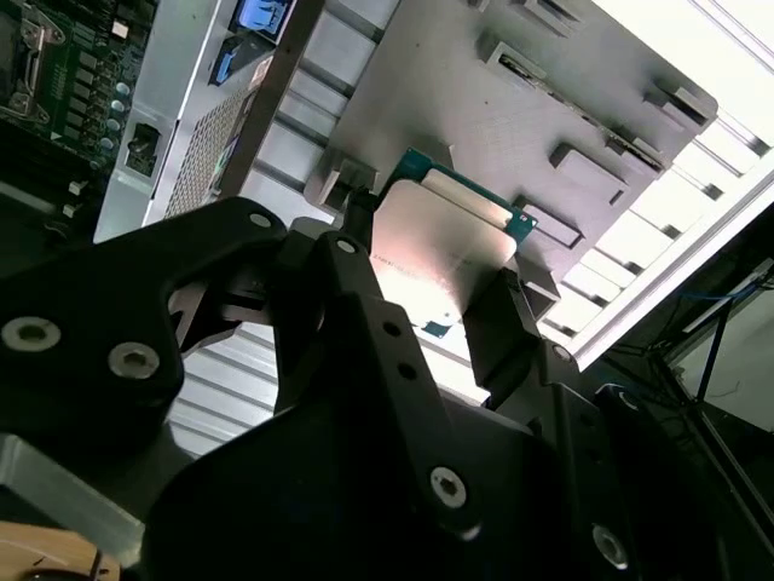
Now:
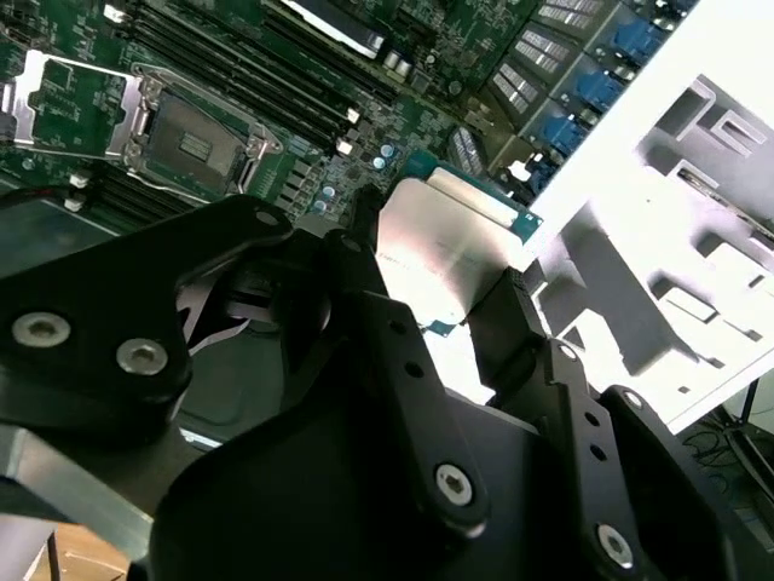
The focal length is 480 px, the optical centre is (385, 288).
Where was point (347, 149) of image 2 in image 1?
[123, 31]
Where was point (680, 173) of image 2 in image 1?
[502, 61]
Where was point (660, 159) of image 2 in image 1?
[487, 49]
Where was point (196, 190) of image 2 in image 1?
out of view
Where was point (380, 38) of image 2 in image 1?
out of view
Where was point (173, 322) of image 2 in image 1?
on the gripper
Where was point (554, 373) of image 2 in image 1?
on the gripper
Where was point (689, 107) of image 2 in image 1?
out of view
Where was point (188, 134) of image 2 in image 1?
out of view
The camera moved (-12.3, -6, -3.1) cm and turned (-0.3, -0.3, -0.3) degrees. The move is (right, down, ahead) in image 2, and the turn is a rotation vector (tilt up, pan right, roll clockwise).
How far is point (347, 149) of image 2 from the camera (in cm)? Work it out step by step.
Same point in image 1: (123, 31)
Lens distortion: small
Corrected for the turn = (123, 31) rotated by (0.3, 0.3, 0.3) degrees = (127, 27)
Disparity in x = 127 - 347 = -220 px
Pixels from centre = 127 - 385 = -258 px
Depth = (focal length * move right - pixels from centre * move ahead) / disparity = (480 * (-12.3) - (-258) * (-3.1)) / (-220) = (-5904 - 799.8) / (-220) = -6703.8 / (-220) = 30.5 cm
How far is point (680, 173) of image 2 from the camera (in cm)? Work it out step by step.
Same point in image 1: (502, 61)
Lens distortion: small
Corrected for the turn = (502, 61) rotated by (0.3, 0.3, 0.3) degrees = (506, 58)
Disparity in x = 506 - 680 = -174 px
Pixels from centre = 506 - 385 = 121 px
Depth = (focal length * move right - pixels from centre * move ahead) / disparity = (480 * (-12.3) - 121 * (-3.1)) / (-174) = (-5904 - (-375.1)) / (-174) = -5528.9 / (-174) = 31.8 cm
